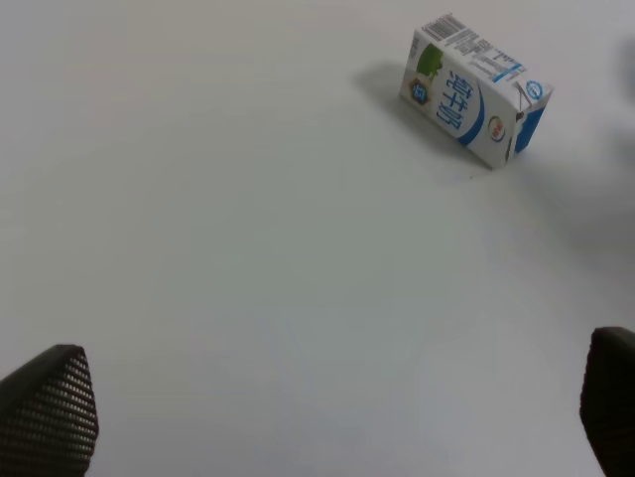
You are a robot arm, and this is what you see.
Is the carton more than 13 centimetres in width? True or false? -> false
What does the carton measure lengthwise, in cm? No need to be exact. -> Looks like 11 centimetres.
